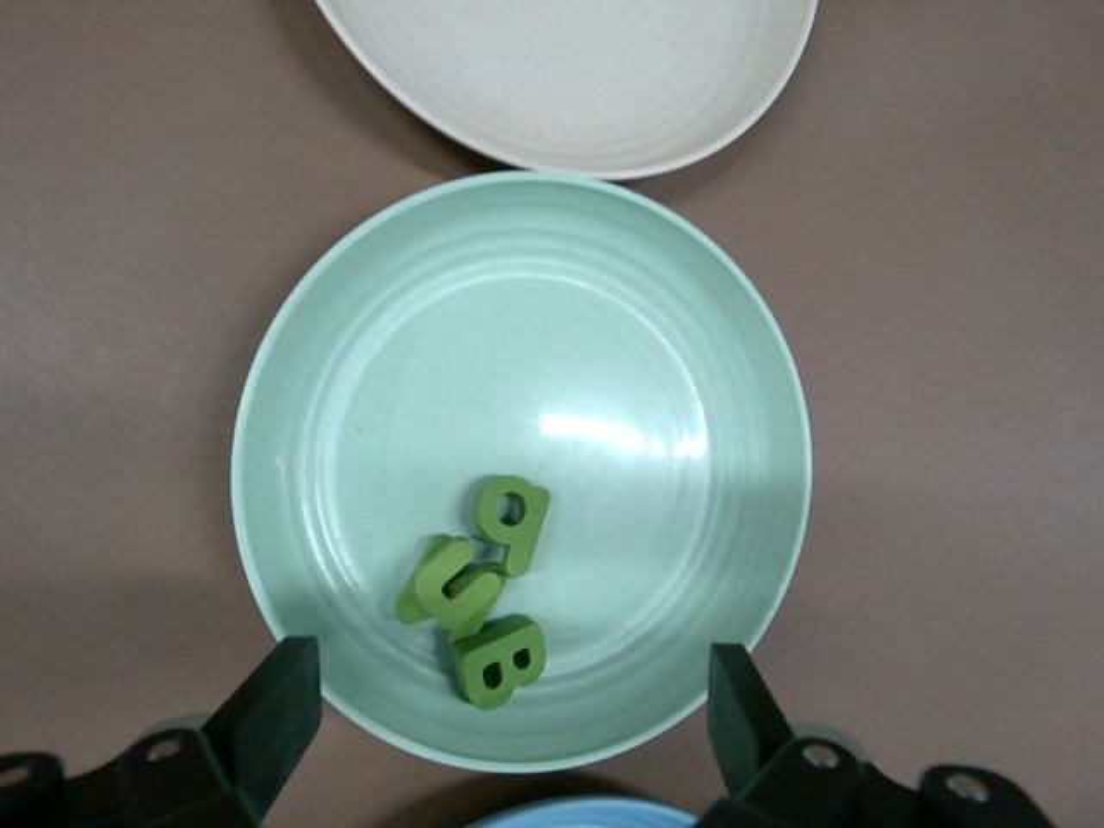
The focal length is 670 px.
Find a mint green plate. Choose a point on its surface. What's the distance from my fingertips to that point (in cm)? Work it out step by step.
Where the fingertips would meet: pixel (515, 674), depth ≈ 16.4 cm
Mint green plate: pixel (570, 330), depth ≈ 24.5 cm
Forward = object depth - fingertip depth = 24.5 - 16.4 = 8.1 cm
Right of the fingertips ≈ 1.5 cm
Down from the fingertips ≈ -9.6 cm
Straight-line distance = sqrt(forward^2 + right^2 + down^2) = sqrt(8.1^2 + 1.5^2 + (-9.6)^2) = 12.6 cm
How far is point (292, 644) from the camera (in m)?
0.142
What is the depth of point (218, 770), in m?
0.100
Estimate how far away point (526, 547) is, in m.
0.228
